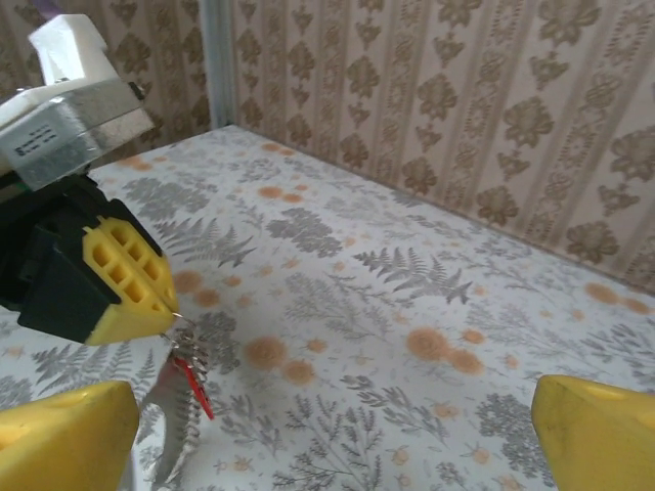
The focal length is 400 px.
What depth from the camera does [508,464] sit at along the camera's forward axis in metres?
0.333

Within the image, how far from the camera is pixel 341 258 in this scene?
540 millimetres

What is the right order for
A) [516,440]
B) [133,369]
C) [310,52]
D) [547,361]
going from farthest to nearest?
[310,52], [547,361], [133,369], [516,440]

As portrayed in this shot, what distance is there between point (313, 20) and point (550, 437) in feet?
2.495

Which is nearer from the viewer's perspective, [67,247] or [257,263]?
[67,247]

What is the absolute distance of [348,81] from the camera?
711 millimetres

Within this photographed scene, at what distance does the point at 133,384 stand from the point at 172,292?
205 mm

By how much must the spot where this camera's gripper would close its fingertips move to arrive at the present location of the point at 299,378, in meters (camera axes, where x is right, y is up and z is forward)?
(-0.031, -0.094, 0.292)

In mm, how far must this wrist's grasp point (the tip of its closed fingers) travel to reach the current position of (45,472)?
56

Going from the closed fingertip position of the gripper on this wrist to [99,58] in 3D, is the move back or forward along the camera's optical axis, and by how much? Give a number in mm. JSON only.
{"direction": "forward", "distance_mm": 67}

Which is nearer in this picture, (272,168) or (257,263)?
(257,263)

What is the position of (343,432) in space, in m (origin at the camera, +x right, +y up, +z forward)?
(0.011, -0.163, 0.346)

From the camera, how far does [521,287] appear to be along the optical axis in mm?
515

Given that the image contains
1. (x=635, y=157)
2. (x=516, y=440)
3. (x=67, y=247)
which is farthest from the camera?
(x=635, y=157)

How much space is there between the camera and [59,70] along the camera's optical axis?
0.156m

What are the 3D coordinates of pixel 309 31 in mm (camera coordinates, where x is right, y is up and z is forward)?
(-38, 387, 717)

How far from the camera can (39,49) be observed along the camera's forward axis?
0.160m

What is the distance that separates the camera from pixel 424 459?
1.088ft

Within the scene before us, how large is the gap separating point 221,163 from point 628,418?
29.11 inches

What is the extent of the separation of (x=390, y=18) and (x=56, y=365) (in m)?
0.634

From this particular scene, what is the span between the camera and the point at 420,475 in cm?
32.2

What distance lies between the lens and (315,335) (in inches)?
16.95

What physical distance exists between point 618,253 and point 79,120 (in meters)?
0.651

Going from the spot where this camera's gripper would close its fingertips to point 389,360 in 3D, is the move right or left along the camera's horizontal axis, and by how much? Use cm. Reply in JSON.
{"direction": "right", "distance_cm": 5.9}

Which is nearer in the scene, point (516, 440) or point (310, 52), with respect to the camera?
point (516, 440)

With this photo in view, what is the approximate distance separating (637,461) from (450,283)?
1.513 ft

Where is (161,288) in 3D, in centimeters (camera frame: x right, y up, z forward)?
(-9.0, -2.3, 21.3)
